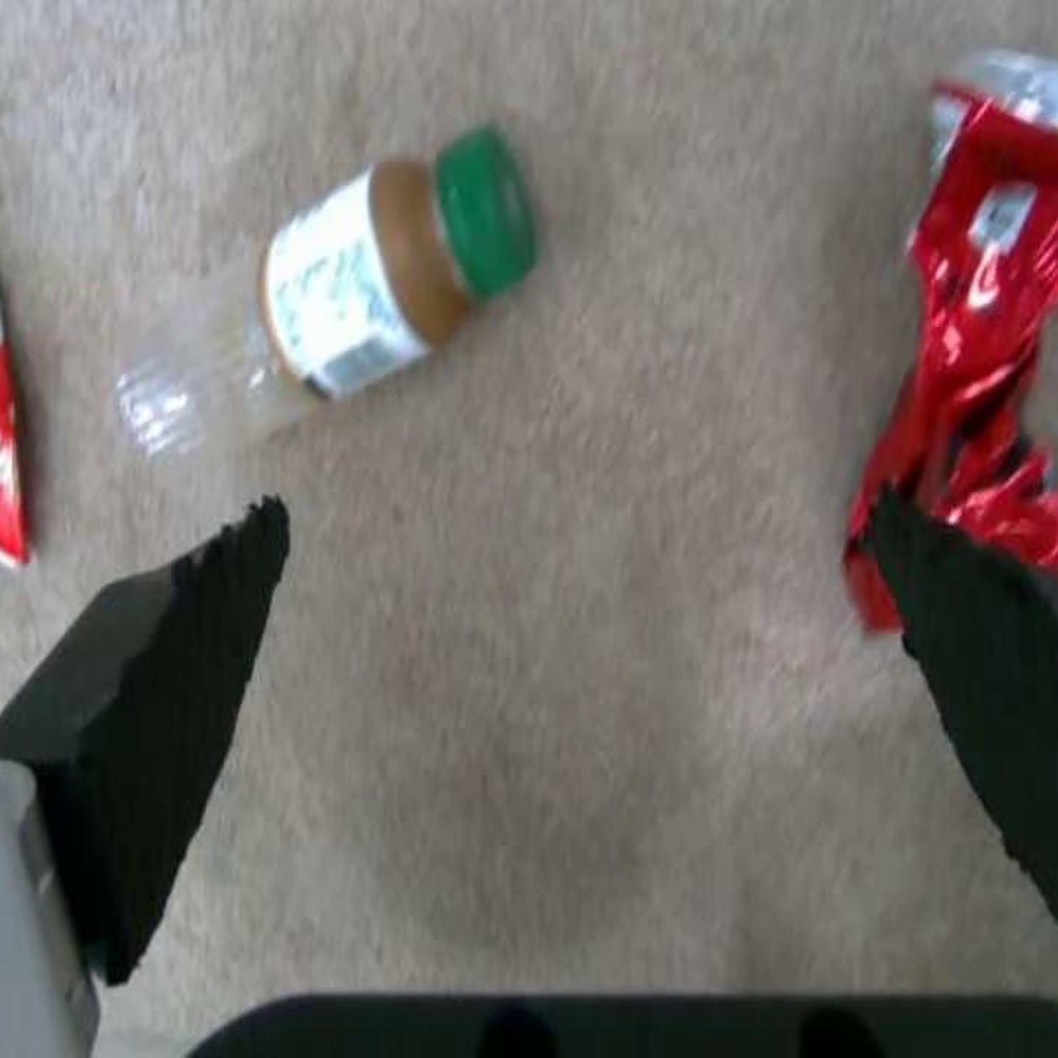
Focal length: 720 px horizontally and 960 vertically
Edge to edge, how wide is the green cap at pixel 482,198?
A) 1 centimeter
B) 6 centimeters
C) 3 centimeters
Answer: C)
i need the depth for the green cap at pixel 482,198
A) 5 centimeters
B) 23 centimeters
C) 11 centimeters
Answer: B)
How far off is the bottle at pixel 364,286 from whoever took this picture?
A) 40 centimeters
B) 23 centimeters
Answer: B)
